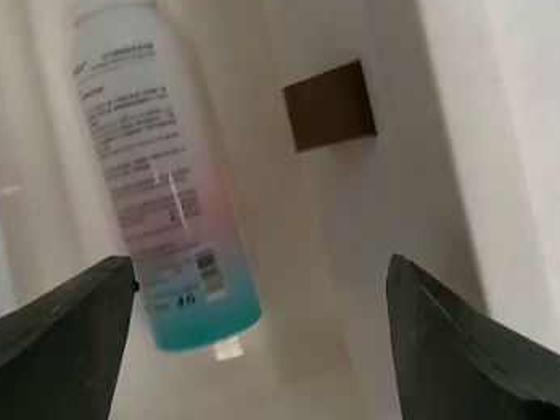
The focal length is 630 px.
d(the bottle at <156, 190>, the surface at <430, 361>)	15.4 centimetres.
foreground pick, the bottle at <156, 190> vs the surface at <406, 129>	The surface at <406, 129>.
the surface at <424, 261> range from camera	16.2 centimetres.
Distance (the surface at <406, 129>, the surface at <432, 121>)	1.2 centimetres.
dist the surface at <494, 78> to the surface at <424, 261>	5.0 centimetres.
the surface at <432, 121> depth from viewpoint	14.2 centimetres.
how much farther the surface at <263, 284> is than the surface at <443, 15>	16.4 centimetres.
